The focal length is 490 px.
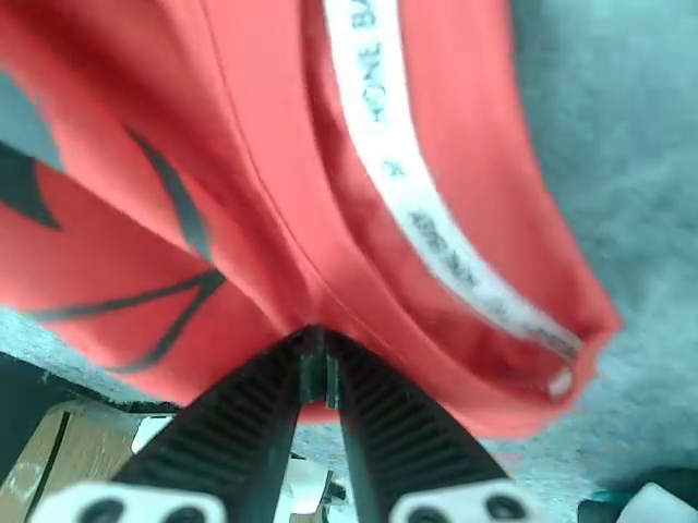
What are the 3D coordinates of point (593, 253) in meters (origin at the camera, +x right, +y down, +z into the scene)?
(0.056, -0.002, 0.117)

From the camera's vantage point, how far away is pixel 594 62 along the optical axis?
0.275 feet

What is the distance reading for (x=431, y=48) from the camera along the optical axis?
0.084m

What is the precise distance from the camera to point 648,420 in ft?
0.560

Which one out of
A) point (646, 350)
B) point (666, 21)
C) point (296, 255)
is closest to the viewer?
point (666, 21)

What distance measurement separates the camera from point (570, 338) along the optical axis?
0.126 meters

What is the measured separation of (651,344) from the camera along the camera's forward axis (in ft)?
0.458

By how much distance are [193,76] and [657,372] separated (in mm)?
150

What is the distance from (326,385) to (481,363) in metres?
0.041

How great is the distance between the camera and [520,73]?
0.087m

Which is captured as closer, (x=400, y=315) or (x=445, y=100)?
(x=445, y=100)

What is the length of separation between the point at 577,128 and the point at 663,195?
0.084ft

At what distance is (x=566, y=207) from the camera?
0.107 m

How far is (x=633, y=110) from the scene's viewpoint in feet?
0.292

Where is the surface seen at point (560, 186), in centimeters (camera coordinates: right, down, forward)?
(4.2, -1.6, 10.4)

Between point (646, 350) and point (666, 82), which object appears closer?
point (666, 82)

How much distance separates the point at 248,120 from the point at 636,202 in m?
0.082

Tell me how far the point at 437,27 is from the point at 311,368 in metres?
0.079

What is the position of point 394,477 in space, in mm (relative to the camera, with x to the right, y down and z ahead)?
(6, 36, 82)

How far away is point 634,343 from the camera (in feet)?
0.461

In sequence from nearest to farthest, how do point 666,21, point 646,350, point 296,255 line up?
point 666,21 < point 296,255 < point 646,350

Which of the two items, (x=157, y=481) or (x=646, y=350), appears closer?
(x=157, y=481)

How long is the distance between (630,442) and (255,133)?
6.97 inches
